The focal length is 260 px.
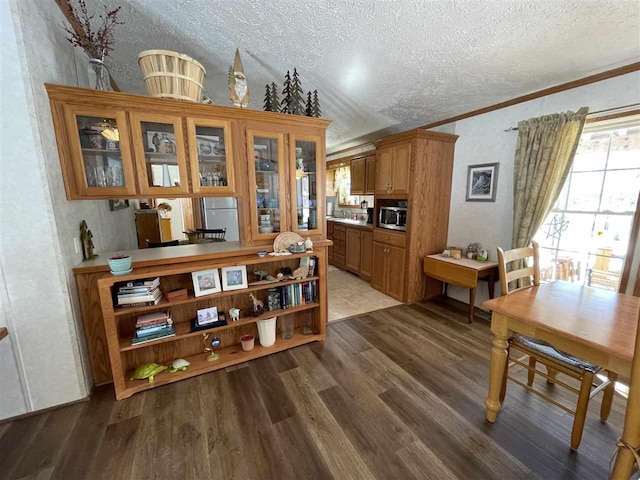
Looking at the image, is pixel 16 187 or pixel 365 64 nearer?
pixel 16 187

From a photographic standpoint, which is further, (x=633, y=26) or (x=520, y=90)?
(x=520, y=90)

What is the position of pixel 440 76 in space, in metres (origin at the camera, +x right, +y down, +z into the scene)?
(1.08, -1.46, 2.29)

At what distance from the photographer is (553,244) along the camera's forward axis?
264 cm

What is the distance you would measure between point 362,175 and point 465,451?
3906 mm

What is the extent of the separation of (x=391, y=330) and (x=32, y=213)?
300 cm

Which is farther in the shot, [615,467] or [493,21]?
[493,21]

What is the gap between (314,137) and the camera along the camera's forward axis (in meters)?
2.41

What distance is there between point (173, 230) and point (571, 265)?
6809mm

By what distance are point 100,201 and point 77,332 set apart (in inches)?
46.2

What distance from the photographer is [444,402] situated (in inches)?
70.0

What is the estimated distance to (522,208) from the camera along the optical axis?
2.62 m

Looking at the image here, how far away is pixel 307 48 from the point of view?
6.32ft

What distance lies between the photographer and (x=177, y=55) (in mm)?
1718

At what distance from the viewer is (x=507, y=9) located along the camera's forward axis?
1.48 metres

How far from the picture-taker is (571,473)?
4.30 feet

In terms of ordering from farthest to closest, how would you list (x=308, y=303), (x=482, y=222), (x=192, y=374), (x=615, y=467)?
(x=482, y=222)
(x=308, y=303)
(x=192, y=374)
(x=615, y=467)

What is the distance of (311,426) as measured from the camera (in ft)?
5.23

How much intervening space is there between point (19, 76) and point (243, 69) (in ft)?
4.45

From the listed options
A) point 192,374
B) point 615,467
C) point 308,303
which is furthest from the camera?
point 308,303

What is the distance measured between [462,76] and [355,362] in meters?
2.70

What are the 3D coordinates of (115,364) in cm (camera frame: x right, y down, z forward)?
(-143, 87, 179)

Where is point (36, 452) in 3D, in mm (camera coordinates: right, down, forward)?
(-1594, 1194, 1438)
